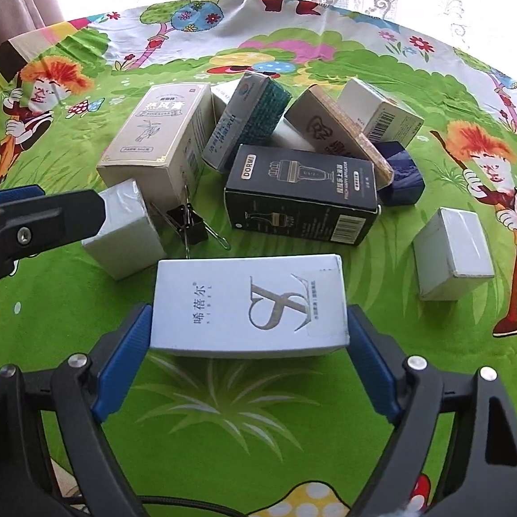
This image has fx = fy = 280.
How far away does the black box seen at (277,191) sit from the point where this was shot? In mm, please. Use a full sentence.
From the lens, the black box seen at (277,191) is about 142 millimeters away.
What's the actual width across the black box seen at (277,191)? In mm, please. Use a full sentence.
Width-wise, the black box seen at (277,191) comes in at 51 millimeters.
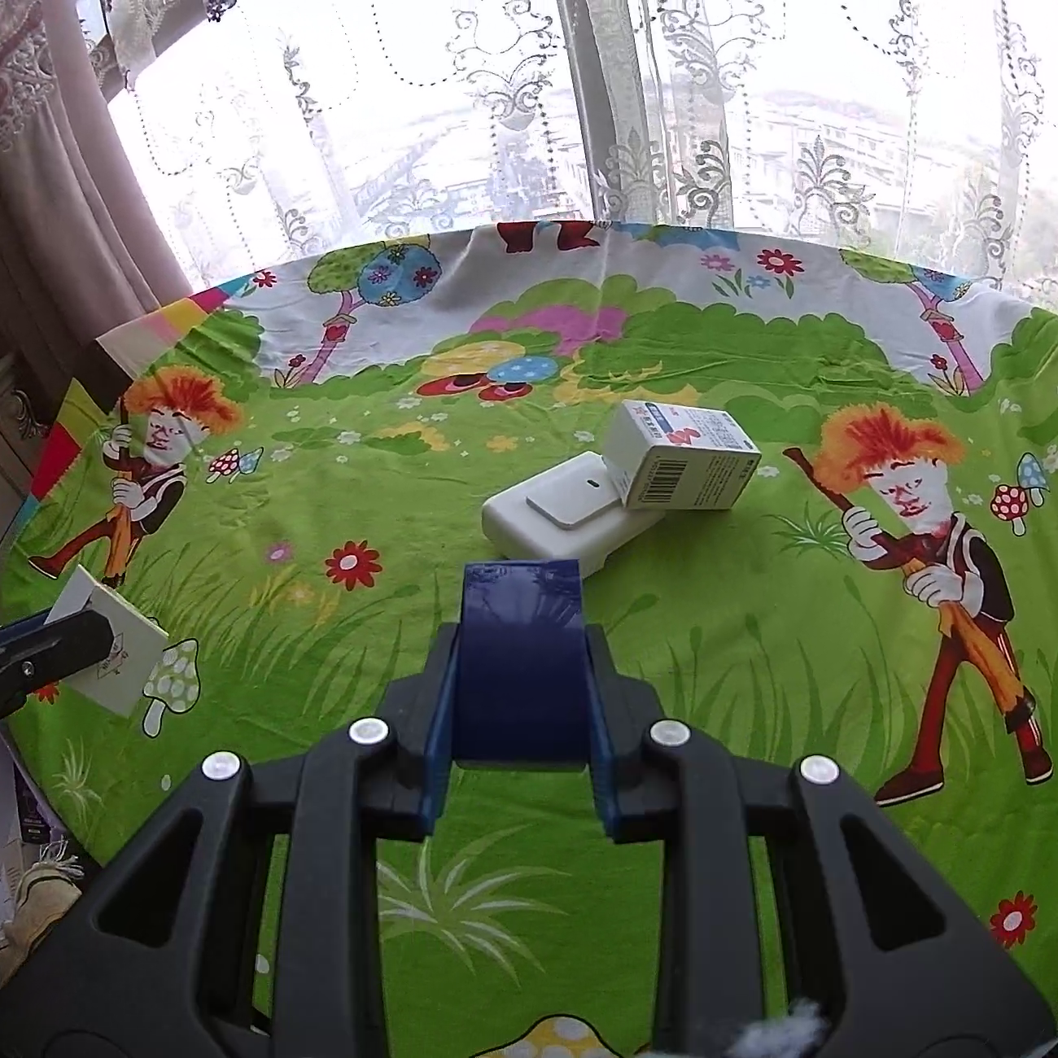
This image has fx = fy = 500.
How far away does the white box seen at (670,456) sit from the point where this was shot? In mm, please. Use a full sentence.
From the lens, the white box seen at (670,456) is about 223 millimeters away.
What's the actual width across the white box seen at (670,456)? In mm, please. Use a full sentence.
Width-wise, the white box seen at (670,456) comes in at 53 millimeters.
